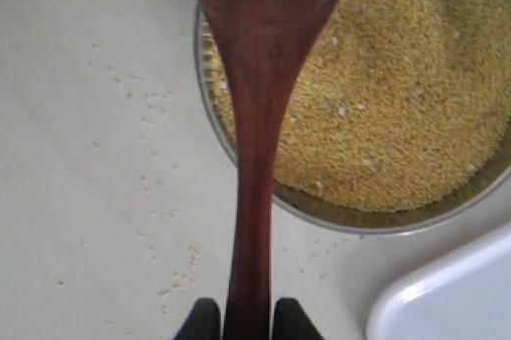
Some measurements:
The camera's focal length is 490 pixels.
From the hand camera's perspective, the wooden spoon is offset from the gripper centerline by 0.069 m up.
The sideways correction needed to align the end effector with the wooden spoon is 0.005 m right.
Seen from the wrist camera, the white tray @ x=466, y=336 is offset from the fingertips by 0.125 m right.
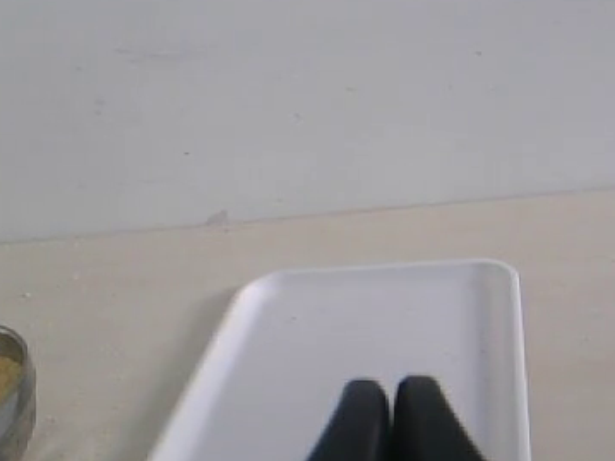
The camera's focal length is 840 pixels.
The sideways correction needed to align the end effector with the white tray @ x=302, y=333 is 0.055 m left.
